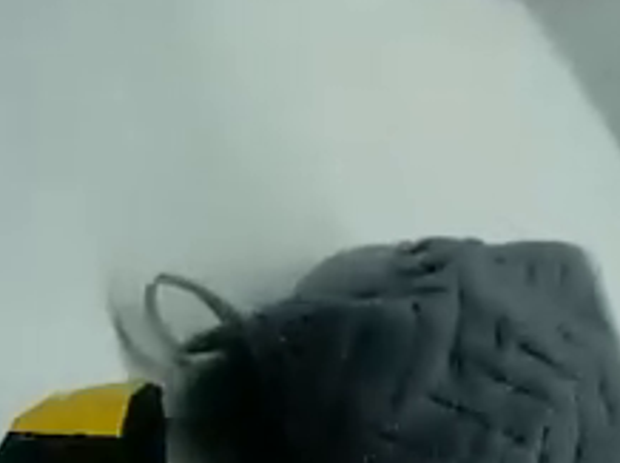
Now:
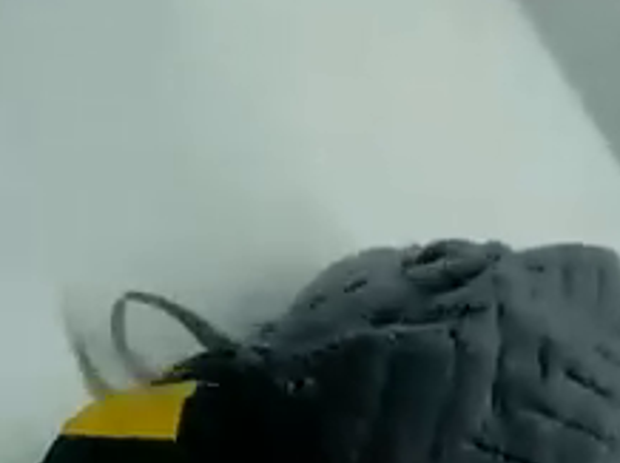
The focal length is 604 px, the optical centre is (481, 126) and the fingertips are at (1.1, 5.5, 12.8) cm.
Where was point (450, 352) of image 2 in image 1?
[411, 322]
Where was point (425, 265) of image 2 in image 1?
[410, 256]
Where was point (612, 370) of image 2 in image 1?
[571, 348]
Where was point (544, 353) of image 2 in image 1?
[500, 329]
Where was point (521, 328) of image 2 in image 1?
[480, 306]
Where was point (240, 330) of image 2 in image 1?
[251, 307]
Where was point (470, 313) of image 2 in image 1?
[432, 292]
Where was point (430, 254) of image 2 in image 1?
[417, 248]
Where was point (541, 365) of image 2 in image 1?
[497, 338]
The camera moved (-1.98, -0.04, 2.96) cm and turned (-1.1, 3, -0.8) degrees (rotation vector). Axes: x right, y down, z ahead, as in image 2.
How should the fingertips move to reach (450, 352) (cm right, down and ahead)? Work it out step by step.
Match in image 1: (411, 322)
Lens distortion: small
Corrected for the turn = (411, 322) rotated by (1.1, -3, 0.8) degrees = (377, 309)
Shift in x = 377 − 450 = -73 px
Pixels from centre = 377 − 481 = -104 px
Depth = (focal length × move right − pixels from centre × move ahead) / shift = (604 × (-1.98) − (-104) × 2.96) / (-73) = (-1195.92 − (-307.84)) / (-73) = -888.08 / (-73) = 12.2 cm
Right of the camera ≈ -0.7 cm
Down from the camera ≈ 4.8 cm
From the fingertips = (right, down, depth) − fingertips = (-0.7, 4.8, 12.2) − (1.1, 5.5, 12.8) = (-1.8, -0.7, -0.6) cm
Between the fingers? yes
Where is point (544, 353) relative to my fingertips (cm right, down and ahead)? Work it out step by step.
Match in image 1: (500, 329)
Lens distortion: noticeable, but triangulation still works here
Corrected for the turn = (500, 329) rotated by (1.1, -3, 0.8) degrees = (466, 316)
Shift in x = 466 − 544 = -78 px
Pixels from centre = 466 − 481 = -15 px
Depth = (focal length × move right − pixels from centre × move ahead) / shift = (604 × (-1.98) − (-15) × 2.96) / (-78) = (-1195.92 − (-44.4)) / (-78) = -1151.52 / (-78) = 14.8 cm
Right of the camera ≈ 1.6 cm
Down from the camera ≈ 5.9 cm
From the fingertips = (right, down, depth) − fingertips = (1.6, 5.9, 14.8) − (1.1, 5.5, 12.8) = (0.5, 0.4, 2.0) cm
Between the fingers? no
